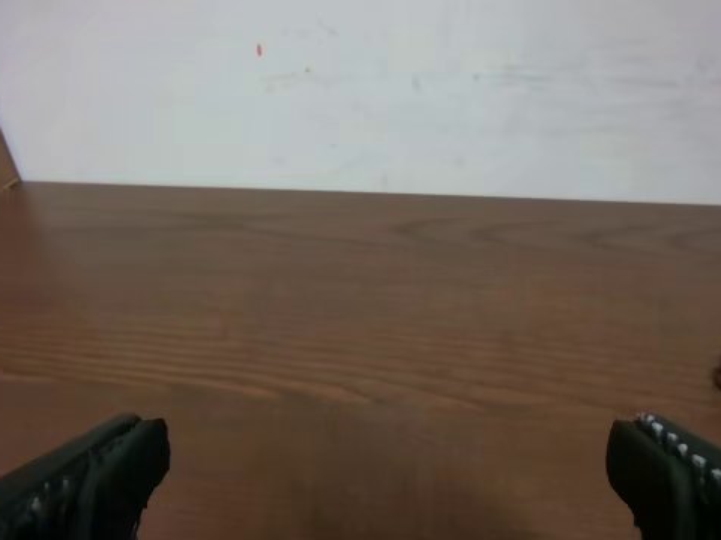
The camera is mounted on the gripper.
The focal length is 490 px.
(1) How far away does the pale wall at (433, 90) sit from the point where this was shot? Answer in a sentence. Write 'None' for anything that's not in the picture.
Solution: The depth of the pale wall at (433, 90) is 54.7 cm.
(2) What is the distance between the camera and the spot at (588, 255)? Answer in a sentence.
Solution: The range from the camera to the spot at (588, 255) is 47.2 cm.
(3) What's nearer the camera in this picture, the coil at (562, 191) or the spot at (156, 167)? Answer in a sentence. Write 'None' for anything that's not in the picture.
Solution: None
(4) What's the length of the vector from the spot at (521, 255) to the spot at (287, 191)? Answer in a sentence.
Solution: Going straight from the spot at (521, 255) to the spot at (287, 191) covers 30.7 cm.
